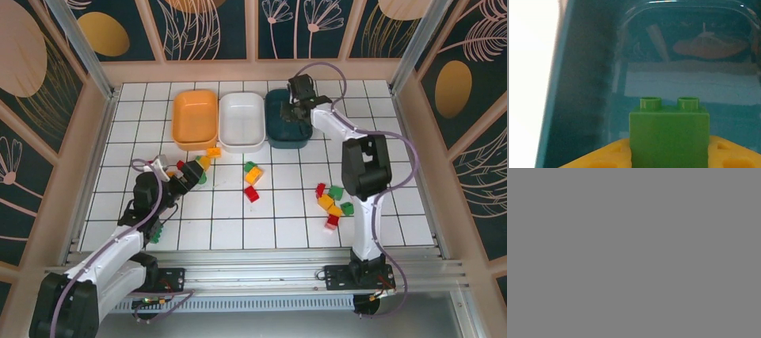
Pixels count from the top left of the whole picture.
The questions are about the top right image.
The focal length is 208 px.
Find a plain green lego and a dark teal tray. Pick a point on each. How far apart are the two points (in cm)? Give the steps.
Plain green lego: pixel (669, 150), depth ~ 7.9 cm
Dark teal tray: pixel (575, 77), depth ~ 15.1 cm
Gap across the image ~ 7.2 cm
Depth gap = 15.1 - 7.9 = 7.2 cm
Total distance = sqrt(gap across the image**2 + depth gap**2) = sqrt(7.2**2 + 7.2**2) = 10.2 cm
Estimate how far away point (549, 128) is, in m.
0.13
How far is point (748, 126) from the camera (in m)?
0.17
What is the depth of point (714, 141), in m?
0.08
